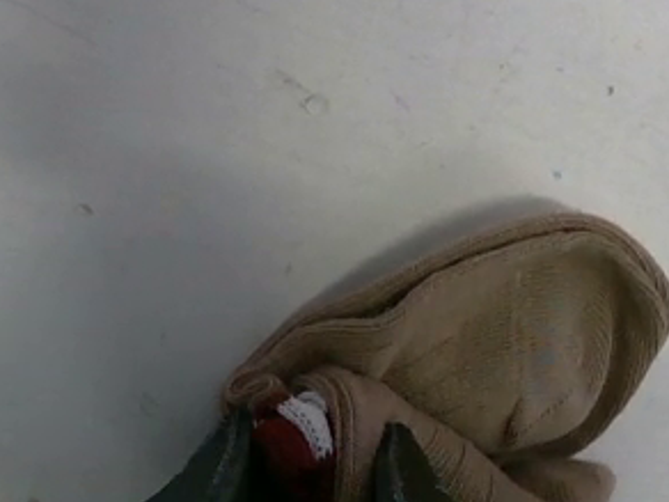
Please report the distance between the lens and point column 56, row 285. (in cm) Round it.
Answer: about 13 cm
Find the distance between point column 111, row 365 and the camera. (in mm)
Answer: about 137 mm
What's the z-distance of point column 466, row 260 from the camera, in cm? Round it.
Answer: about 15 cm
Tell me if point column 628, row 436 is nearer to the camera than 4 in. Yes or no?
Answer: no
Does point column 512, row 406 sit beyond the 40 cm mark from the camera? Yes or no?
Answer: no
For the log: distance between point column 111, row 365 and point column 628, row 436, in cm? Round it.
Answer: about 13 cm
